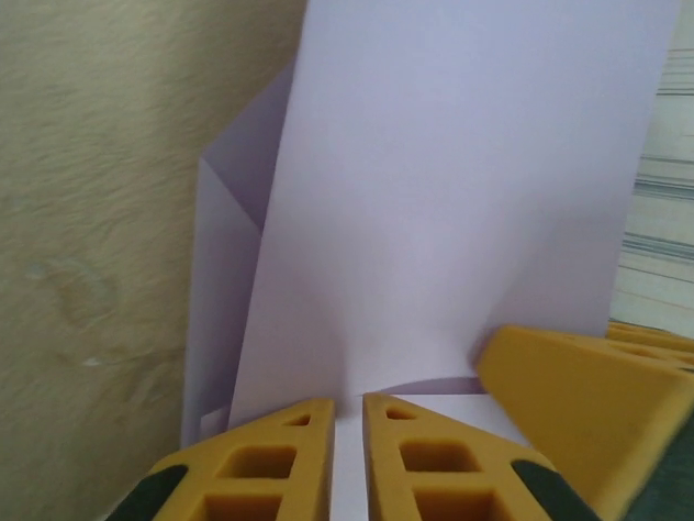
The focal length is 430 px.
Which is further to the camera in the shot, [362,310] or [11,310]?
[362,310]

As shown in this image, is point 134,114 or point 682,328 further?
point 682,328

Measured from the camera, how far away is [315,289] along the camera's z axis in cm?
8.6

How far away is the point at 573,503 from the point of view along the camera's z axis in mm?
54

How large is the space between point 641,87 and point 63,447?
14.6 cm

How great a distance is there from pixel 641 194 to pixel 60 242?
1.998ft

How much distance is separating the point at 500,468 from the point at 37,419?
0.071 meters

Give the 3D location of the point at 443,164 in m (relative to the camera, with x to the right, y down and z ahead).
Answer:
(0.020, -0.020, 0.091)

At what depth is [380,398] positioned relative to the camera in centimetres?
8.8

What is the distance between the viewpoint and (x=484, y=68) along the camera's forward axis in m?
0.090

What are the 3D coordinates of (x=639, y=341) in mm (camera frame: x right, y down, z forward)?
(79, 22, 116)

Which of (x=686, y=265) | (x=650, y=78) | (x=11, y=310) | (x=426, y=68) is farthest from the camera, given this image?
(x=686, y=265)

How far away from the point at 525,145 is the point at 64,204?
92mm

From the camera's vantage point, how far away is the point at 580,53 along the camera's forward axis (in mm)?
98

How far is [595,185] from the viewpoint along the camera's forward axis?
106 millimetres

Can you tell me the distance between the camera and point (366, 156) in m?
0.085

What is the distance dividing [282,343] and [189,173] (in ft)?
0.121

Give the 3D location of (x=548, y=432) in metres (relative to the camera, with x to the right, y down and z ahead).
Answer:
(0.041, 0.035, 0.088)

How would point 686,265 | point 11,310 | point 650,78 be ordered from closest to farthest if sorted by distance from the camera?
point 11,310 → point 650,78 → point 686,265

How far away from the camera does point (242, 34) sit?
76 mm

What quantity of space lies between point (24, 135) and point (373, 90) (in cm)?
5.7

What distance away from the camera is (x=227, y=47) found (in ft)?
0.245

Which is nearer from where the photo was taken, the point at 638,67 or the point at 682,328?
the point at 638,67
